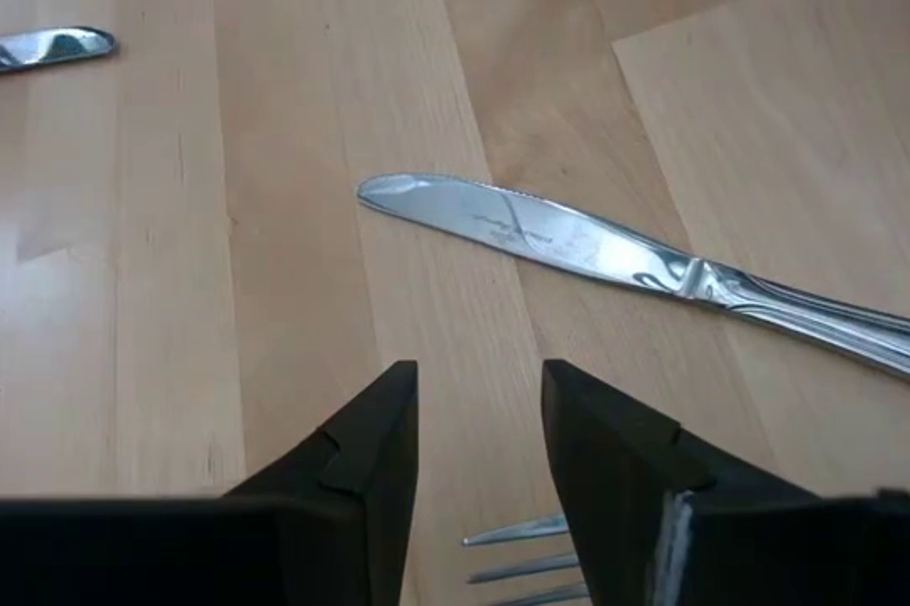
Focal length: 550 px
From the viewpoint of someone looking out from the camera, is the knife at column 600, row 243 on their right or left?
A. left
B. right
B
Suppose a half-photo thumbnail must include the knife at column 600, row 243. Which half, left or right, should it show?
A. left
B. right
B
